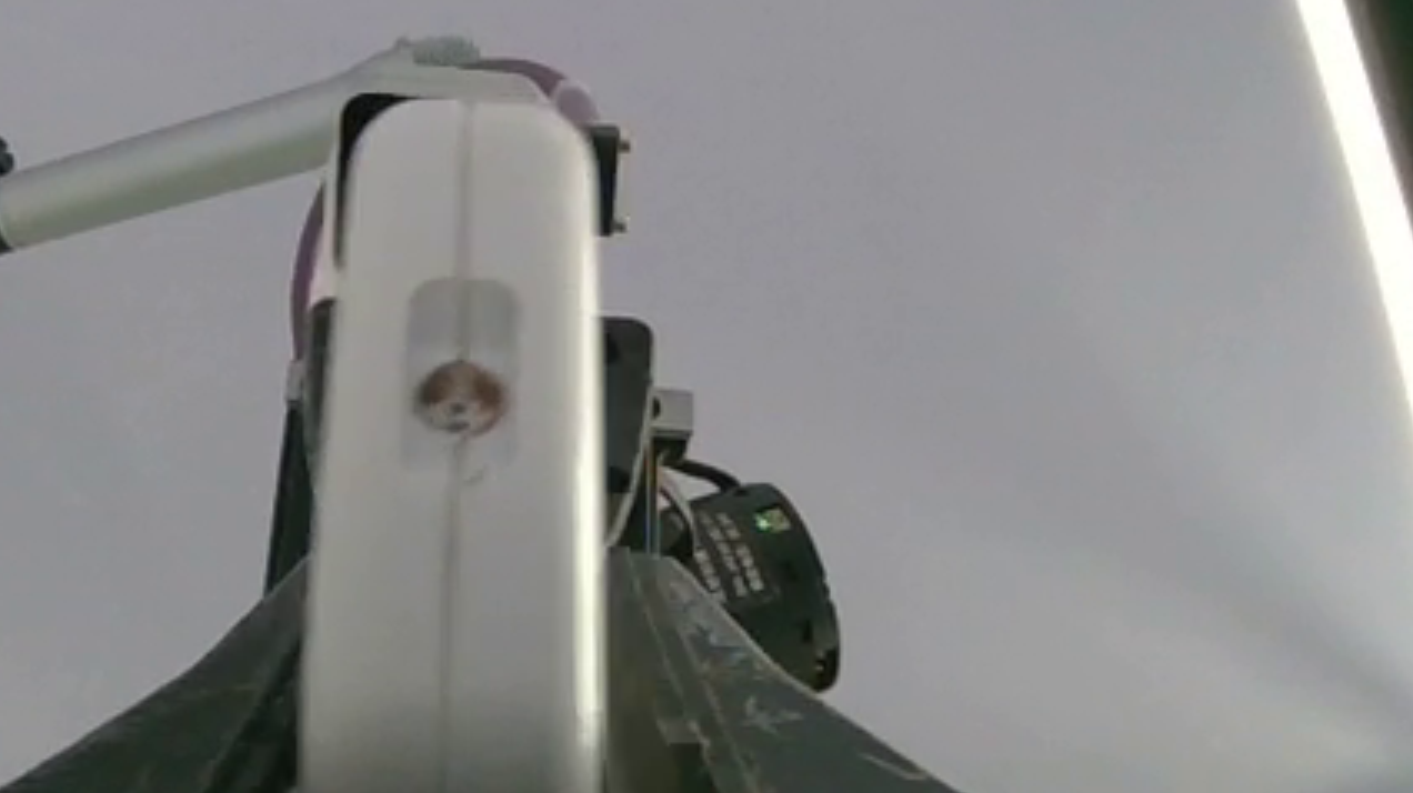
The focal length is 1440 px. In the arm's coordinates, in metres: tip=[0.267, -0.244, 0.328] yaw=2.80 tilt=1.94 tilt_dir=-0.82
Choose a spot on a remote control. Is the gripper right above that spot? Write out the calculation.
Remote control: at (448, 421)
Where the gripper would land: left of the image
Gap right in the image ≈ -0.002 m
Gap up in the image ≈ -0.062 m
Image right, in the arm's axes = (cos(yaw), sin(yaw)) = (cos(2.80), sin(2.80)) = (-0.942, 0.335)
Image up, in the arm's axes = (-sin(yaw), cos(yaw)) = (-0.335, -0.942)
Move = gap right × image right + gap up × image up = -0.002 × (-0.942, 0.335) + (-0.062) × (-0.335, -0.942) = (0.023, 0.058) m
New position = tip + move = (0.267, -0.244) + (0.023, 0.058) = (0.290, -0.186) m
Distance to move = √(0.023² + 0.058²) = 0.062 m
Lined up (within 0.02 m)? 0.062 ≥ 0.02, so no
